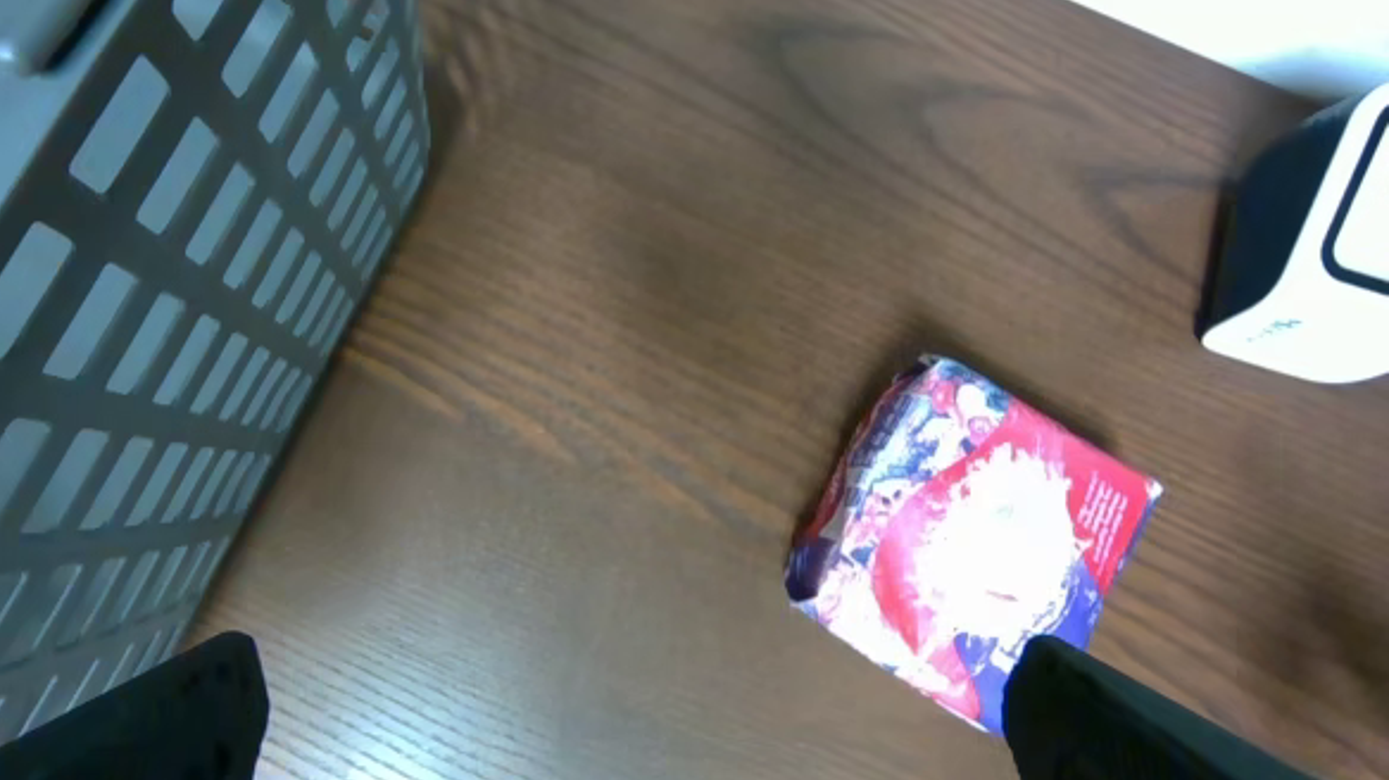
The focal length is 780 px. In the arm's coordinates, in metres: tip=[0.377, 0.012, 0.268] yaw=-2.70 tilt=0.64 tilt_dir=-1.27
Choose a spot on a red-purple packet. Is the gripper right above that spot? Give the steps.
Red-purple packet: at (964, 545)
Where the gripper would land: (569, 579)
Gap right in the image: about 0.162 m
Gap up in the image: about 0.017 m
Image right, in the arm's axes = (cos(yaw), sin(yaw)) = (cos(-2.70), sin(-2.70)) = (-0.904, -0.427)
Image up, in the arm's axes = (-sin(yaw), cos(yaw)) = (0.427, -0.904)
Move = gap right * image right + gap up * image up = 0.162 * (-0.904, -0.427) + 0.017 * (0.427, -0.904) = (-0.139, -0.085) m
Goal = tip + move = (0.377, 0.012) + (-0.139, -0.085) = (0.238, -0.073) m
Distance to move = sqrt((-0.139)^2 + (-0.085)^2) = 0.163 m
Lined up (within 0.02 m)? 0.163 >= 0.02, so no
